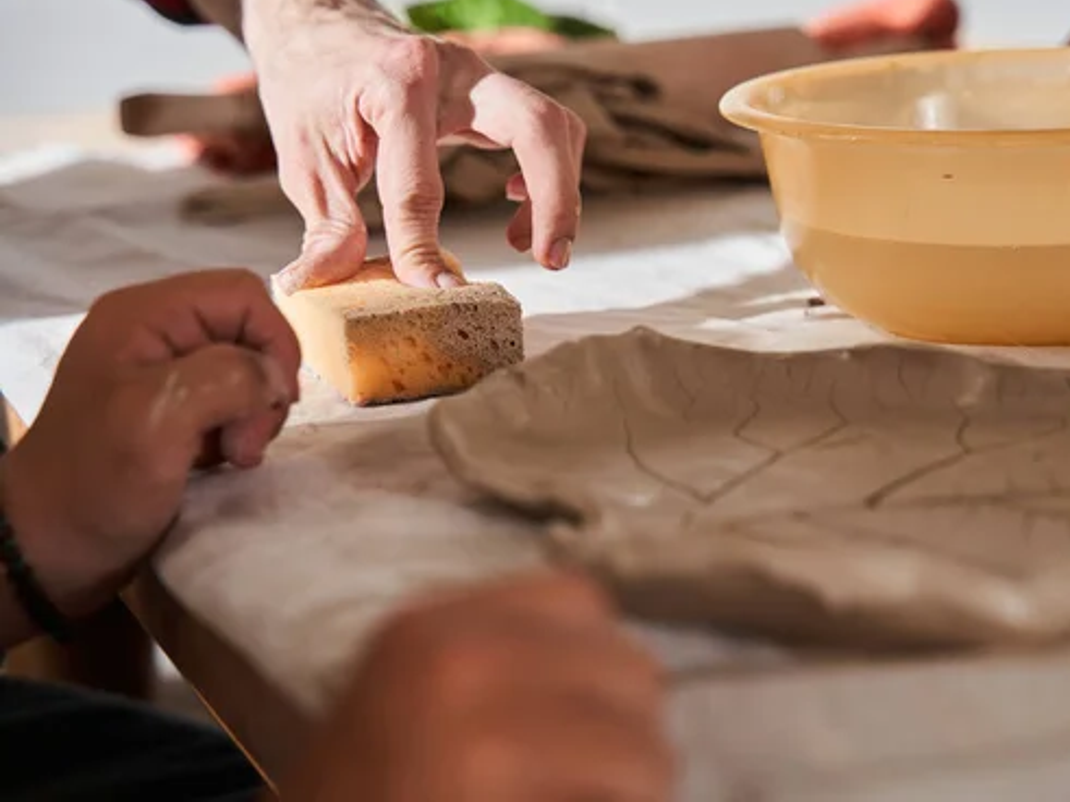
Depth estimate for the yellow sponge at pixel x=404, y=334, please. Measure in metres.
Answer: 0.902 meters
